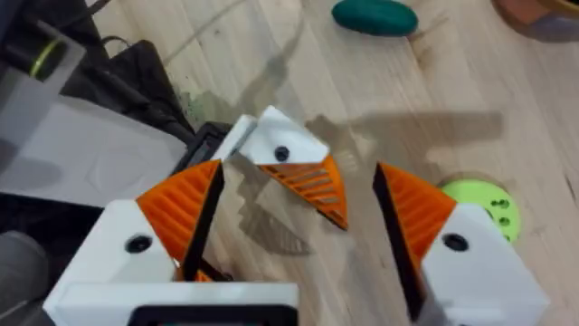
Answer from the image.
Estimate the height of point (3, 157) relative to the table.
286 mm
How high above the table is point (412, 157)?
0 mm
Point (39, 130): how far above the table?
277 mm
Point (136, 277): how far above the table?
335 mm
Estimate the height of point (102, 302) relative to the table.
344 mm
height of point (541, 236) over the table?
0 mm
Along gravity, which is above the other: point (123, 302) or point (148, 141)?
Point (123, 302)
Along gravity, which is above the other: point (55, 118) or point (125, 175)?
Point (55, 118)
